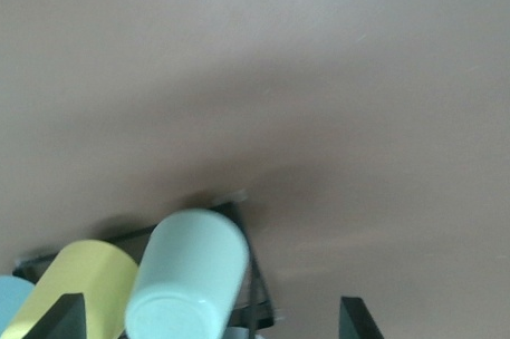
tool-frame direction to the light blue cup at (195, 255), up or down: down
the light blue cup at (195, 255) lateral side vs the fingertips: left
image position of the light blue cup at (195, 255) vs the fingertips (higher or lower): higher
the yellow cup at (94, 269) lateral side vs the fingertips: left
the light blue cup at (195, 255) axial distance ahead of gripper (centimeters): 10.8
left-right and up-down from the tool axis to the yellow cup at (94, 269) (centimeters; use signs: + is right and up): -9.2, -3.9
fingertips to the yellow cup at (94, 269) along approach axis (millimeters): 132
